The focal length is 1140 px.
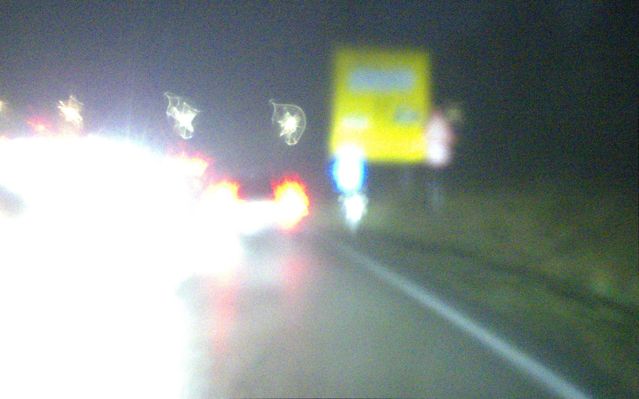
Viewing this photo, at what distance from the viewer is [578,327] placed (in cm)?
1181

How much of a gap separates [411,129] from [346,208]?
3683mm

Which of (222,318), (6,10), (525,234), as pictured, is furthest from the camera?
(6,10)

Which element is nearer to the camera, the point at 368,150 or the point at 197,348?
the point at 197,348

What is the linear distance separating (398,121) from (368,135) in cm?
118

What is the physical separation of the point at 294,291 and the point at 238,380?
32487 millimetres

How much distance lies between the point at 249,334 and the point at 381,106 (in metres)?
30.4

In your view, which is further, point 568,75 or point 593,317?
point 568,75

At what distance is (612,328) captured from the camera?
1137 cm

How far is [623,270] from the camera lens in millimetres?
17530

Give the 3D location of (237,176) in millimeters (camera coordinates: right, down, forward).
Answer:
(-1506, -349, 21403)

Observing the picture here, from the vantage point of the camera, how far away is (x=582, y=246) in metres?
21.4

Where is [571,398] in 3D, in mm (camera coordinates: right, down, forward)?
(1787, 1416, 8003)

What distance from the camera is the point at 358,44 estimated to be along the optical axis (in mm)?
40678

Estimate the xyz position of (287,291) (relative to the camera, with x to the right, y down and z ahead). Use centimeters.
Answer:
(-107, 340, 4077)

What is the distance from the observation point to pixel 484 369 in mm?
9076

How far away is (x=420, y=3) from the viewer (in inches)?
1597

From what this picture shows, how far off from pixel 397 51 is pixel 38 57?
14678 millimetres

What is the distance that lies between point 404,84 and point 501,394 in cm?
3332

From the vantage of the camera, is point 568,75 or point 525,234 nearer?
point 525,234

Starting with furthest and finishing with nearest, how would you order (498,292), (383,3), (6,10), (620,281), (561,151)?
(383,3) > (6,10) > (561,151) > (620,281) > (498,292)

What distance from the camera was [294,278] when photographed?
40826 mm

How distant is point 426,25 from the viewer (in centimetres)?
4071
